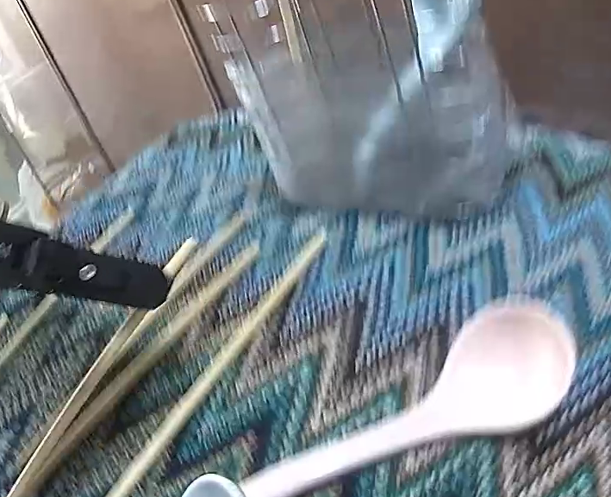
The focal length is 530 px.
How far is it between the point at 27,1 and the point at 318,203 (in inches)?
19.58

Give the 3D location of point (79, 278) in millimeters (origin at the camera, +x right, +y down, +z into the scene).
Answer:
(-79, 8, 177)

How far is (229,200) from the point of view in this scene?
346 millimetres

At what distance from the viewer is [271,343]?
0.237 m

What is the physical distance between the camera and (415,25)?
0.220 m

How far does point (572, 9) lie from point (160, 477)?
1.071ft

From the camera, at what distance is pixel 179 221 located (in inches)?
13.45

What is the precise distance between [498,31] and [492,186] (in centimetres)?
11.5

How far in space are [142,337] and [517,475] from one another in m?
0.189

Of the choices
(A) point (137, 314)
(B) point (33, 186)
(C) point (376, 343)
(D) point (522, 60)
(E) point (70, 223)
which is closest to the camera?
(C) point (376, 343)

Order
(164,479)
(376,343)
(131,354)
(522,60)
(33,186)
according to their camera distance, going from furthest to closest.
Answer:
(33,186)
(522,60)
(131,354)
(376,343)
(164,479)

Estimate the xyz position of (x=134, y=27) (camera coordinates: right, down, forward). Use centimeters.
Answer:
(-15.7, -22.9, 47.8)

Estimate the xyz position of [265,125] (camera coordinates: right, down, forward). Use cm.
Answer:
(-1.9, -6.4, 27.0)

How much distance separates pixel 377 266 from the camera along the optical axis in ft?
0.861

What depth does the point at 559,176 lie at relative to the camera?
0.956ft

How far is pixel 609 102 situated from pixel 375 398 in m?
0.237

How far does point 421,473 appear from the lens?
0.560ft

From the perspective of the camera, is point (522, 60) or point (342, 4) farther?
point (522, 60)

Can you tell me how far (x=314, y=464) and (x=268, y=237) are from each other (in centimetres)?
14.9

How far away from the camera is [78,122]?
653 mm

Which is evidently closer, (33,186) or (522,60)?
(522,60)

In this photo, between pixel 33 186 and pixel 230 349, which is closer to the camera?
pixel 230 349

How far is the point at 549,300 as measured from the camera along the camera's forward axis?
22.0 centimetres
